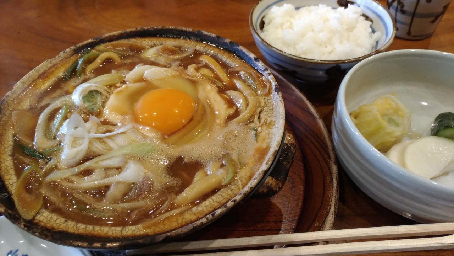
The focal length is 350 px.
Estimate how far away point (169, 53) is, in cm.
28.6
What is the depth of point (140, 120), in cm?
24.5
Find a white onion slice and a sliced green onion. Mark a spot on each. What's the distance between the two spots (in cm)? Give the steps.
White onion slice: pixel (69, 139), depth ≈ 22.1 cm
Sliced green onion: pixel (107, 79), depth ≈ 25.9 cm
Offset in the image plane ≈ 4.5 cm
Depth offset = 25.9 - 22.1 = 3.8 cm
Straight-line distance = sqrt(offset in the image plane^2 + depth offset^2) = sqrt(4.5^2 + 3.8^2) = 5.9 cm
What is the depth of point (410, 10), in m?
0.357
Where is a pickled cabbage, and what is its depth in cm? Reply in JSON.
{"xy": [382, 121], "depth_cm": 24.7}
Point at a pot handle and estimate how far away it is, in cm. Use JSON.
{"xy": [278, 169], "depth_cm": 22.2}
